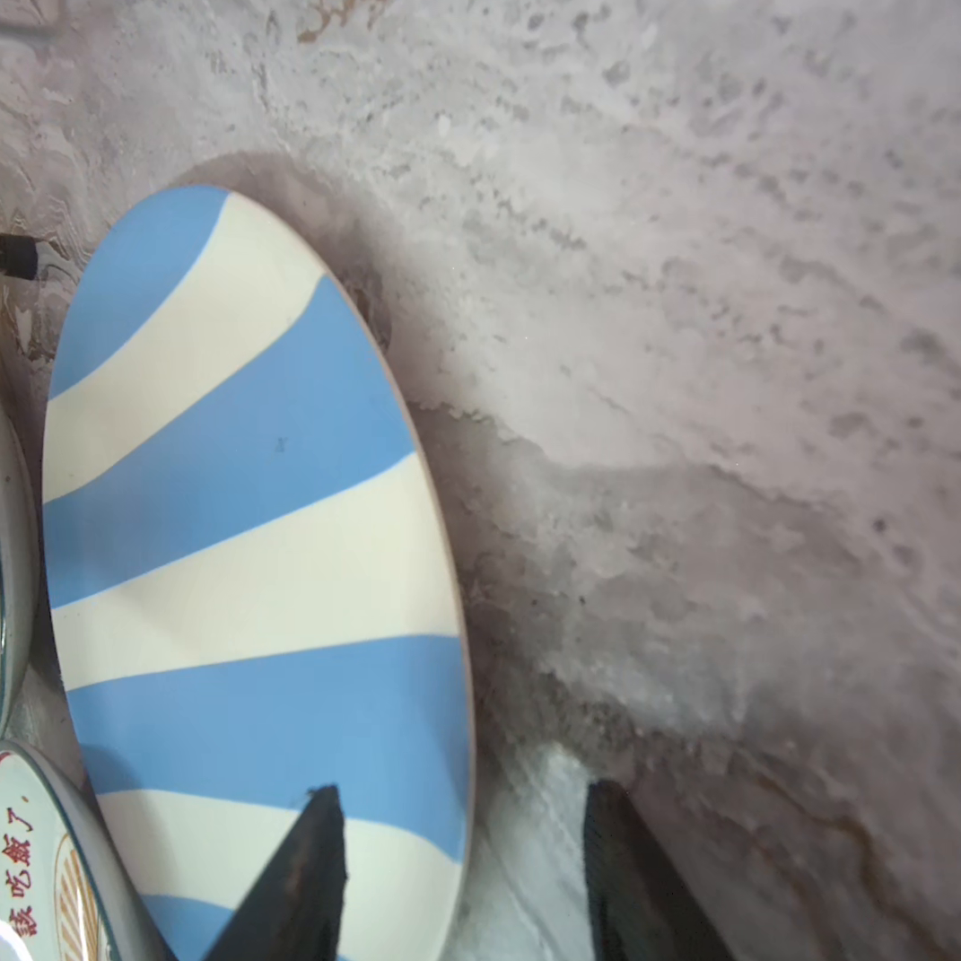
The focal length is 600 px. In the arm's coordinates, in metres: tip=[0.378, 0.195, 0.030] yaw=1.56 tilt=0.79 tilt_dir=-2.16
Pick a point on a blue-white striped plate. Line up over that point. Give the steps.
Blue-white striped plate: pixel (257, 615)
Going straight down, the gripper lands at: (518, 769)
Gap right in the picture ≈ -0.071 m
Gap up in the picture ≈ 0.015 m
Picture right, in the arm's axes = (cos(yaw), sin(yaw)) = (cos(1.56), sin(1.56)) = (0.011, 1.000)
Picture up, in the arm's axes = (-sin(yaw), cos(yaw)) = (-1.000, 0.011)
Move = gap right × picture right + gap up × picture up = -0.071 × (0.011, 1.000) + 0.015 × (-1.000, 0.011) = (-0.016, -0.071) m
Goal = tip + move = (0.378, 0.195) + (-0.016, -0.071) = (0.362, 0.124) m
Length of the move = √((-0.016)² + (-0.071)²) = 0.073 m
Lined up before the move (within 0.02 m)? 0.073 ≥ 0.02, so no
